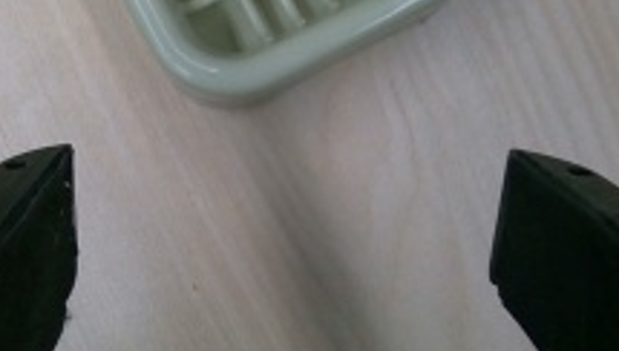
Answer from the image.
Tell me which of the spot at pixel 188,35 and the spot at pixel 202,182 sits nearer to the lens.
The spot at pixel 188,35 is closest.
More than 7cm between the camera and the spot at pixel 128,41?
Yes
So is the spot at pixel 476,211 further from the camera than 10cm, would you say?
Yes
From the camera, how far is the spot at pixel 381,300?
Depth: 17.7cm.
